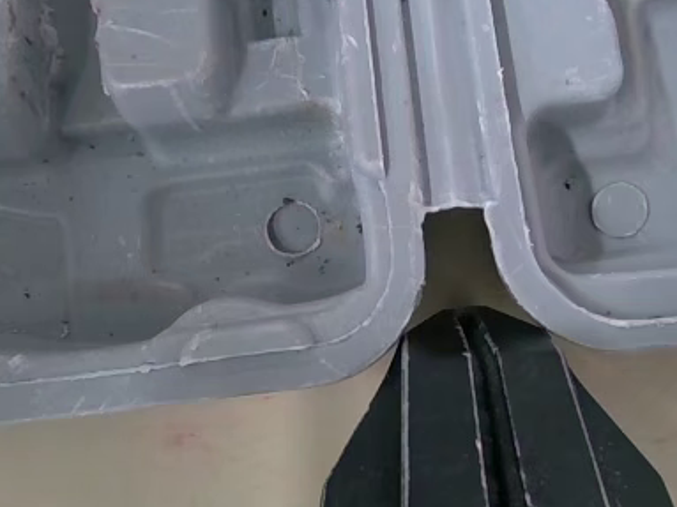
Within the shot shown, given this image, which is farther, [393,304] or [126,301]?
[126,301]

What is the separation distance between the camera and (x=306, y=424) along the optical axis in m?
0.109

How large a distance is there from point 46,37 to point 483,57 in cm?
6.5

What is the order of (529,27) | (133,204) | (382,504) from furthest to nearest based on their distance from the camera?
(133,204) > (529,27) > (382,504)

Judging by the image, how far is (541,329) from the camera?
8.4 centimetres

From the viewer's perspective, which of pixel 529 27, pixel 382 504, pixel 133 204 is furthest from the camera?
pixel 133 204

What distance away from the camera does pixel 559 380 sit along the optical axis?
75mm

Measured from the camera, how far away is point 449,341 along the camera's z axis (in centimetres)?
8.5

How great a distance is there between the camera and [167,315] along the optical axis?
10.4cm

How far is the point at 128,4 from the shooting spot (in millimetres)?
96

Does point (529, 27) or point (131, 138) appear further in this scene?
point (131, 138)

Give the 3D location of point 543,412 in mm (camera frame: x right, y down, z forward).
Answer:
(21, 17, 70)

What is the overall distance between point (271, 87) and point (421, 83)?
0.023 metres

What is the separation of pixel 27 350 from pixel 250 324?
2.8 centimetres

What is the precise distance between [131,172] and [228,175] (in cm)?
1.5

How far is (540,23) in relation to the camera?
8.7 cm

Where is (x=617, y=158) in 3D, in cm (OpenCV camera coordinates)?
(4.0, -1.4, 9.8)

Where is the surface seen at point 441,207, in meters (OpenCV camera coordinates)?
(0.012, -0.005, 0.082)

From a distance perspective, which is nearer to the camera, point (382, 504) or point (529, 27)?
point (382, 504)

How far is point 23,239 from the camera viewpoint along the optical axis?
10.9 cm

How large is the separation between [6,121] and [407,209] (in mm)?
59

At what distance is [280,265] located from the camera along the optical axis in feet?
0.341

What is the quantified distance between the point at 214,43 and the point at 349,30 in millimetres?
20
